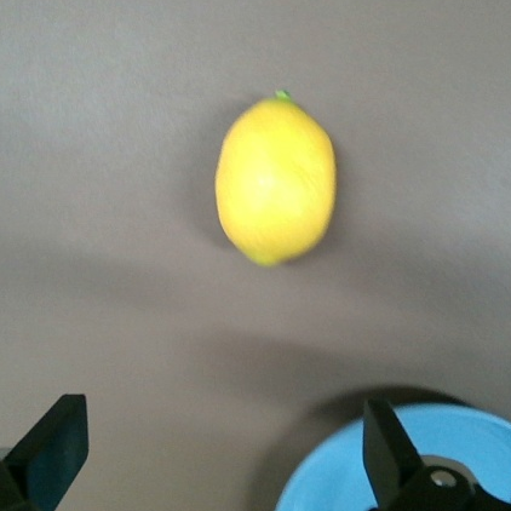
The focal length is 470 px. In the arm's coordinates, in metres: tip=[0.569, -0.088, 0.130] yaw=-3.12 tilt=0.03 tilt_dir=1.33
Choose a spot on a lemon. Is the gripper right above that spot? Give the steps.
Lemon: pixel (274, 183)
Where the gripper would land: (241, 316)
Error right in the picture ≈ 0.021 m
Error up in the picture ≈ 0.083 m
Picture right, in the arm's axes = (cos(yaw), sin(yaw)) = (cos(-3.12), sin(-3.12)) = (-1.000, -0.022)
Picture up, in the arm's axes = (-sin(yaw), cos(yaw)) = (0.022, -1.000)
Move = error right × picture right + error up × picture up = 0.021 × (-1.000, -0.022) + 0.083 × (0.022, -1.000) = (-0.019, -0.083) m
Goal = tip + move = (0.569, -0.088) + (-0.019, -0.083) = (0.550, -0.171) m
Length of the move = √((-0.019)² + (-0.083)²) = 0.085 m
Lined up (within 0.02 m)? 0.085 ≥ 0.02, so no
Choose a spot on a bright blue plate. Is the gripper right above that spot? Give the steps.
Bright blue plate: pixel (328, 493)
Where the gripper would land: (241, 316)
Error right in the picture ≈ 0.055 m
Error up in the picture ≈ -0.119 m
Picture right, in the arm's axes = (cos(yaw), sin(yaw)) = (cos(-3.12), sin(-3.12)) = (-1.000, -0.022)
Picture up, in the arm's axes = (-sin(yaw), cos(yaw)) = (0.022, -1.000)
Move = error right × picture right + error up × picture up = 0.055 × (-1.000, -0.022) + (-0.119) × (0.022, -1.000) = (-0.058, 0.118) m
Goal = tip + move = (0.569, -0.088) + (-0.058, 0.118) = (0.511, 0.030) m
Length of the move = √((-0.058)² + 0.118²) = 0.131 m
Lined up (within 0.02 m)? 0.131 ≥ 0.02, so no
